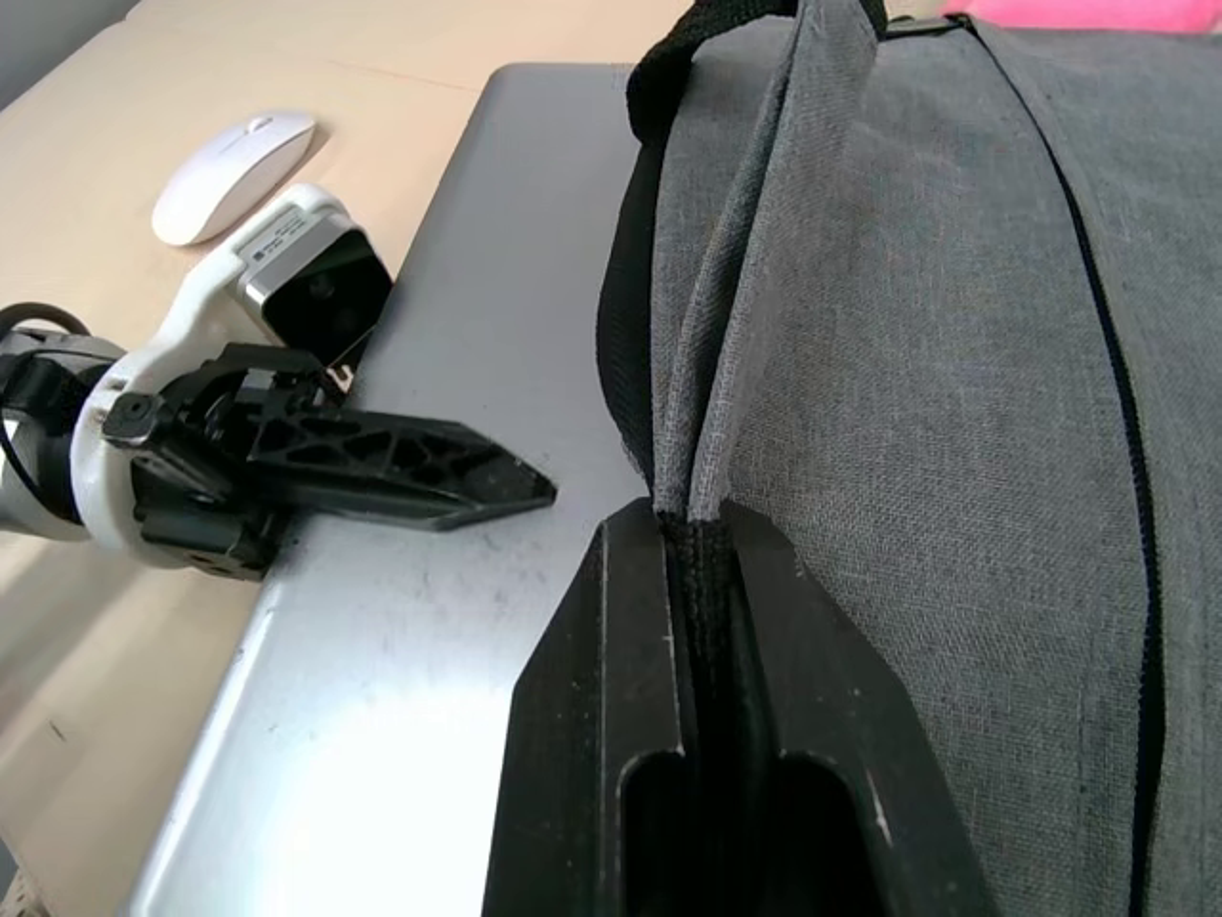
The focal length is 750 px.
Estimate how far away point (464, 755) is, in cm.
14.2
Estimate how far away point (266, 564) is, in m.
0.186
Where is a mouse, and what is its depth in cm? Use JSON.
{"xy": [226, 176], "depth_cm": 41.0}
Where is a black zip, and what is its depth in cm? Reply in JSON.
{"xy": [1152, 696], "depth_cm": 9.1}
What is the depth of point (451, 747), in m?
0.143
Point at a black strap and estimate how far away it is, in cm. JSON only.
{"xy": [659, 77], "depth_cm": 15.0}
